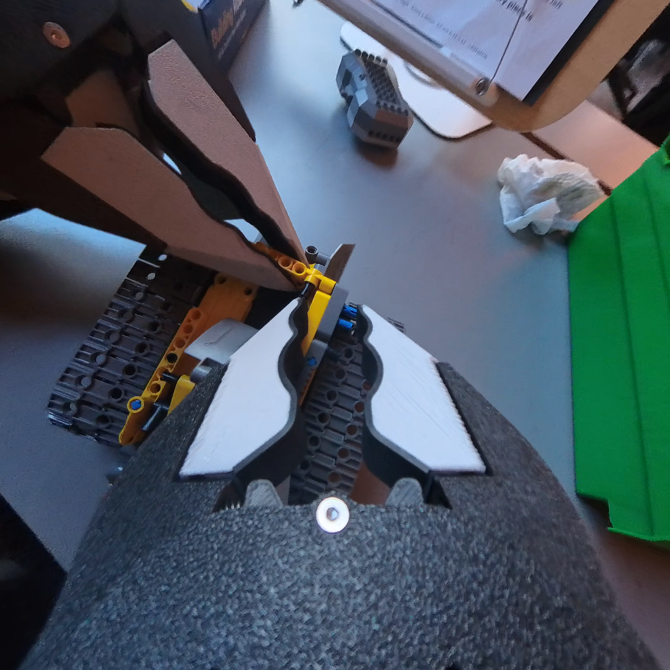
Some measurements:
Input: How far off is the point at <163, 20> from whoever took this picture? Measure in mm. Use a full sentence.
Output: The distance between the camera and the point at <163, 20> comes out to 101 mm.
Input: Given the point at <380, 242> and the point at <146, 107>, return the one farther from the camera. Use a full sentence.
Output: Of the point at <380, 242> and the point at <146, 107>, the more distant from the viewpoint is the point at <380, 242>.
Input: What depth would a depth sensor at the camera report for the point at <612, 303>? Measure in mm. Use a full sentence.
Output: The point at <612, 303> is at a depth of 226 mm.
Input: Out of the point at <468, 238> and the point at <306, 391>, which is closer in? Use a full sentence.
Output: From the camera's viewpoint, the closer of the point at <468, 238> and the point at <306, 391> is the point at <306, 391>.
Input: Determine the distance from the point at <146, 107> to the point at <380, 242>. Measure in mm. Use a full sentence.
Output: The point at <380, 242> lies at a distance from the point at <146, 107> of about 193 mm.
Input: What is the depth value of the point at <554, 157>? Measure in mm. Use a full sentence.
Output: In camera coordinates, the point at <554, 157> has a depth of 356 mm.
Input: What's the spatial distance between the point at <554, 157> and the point at <468, 238>? Measure in mm. Use a full sentence.
Output: The Euclidean distance from the point at <554, 157> to the point at <468, 238> measures 206 mm.
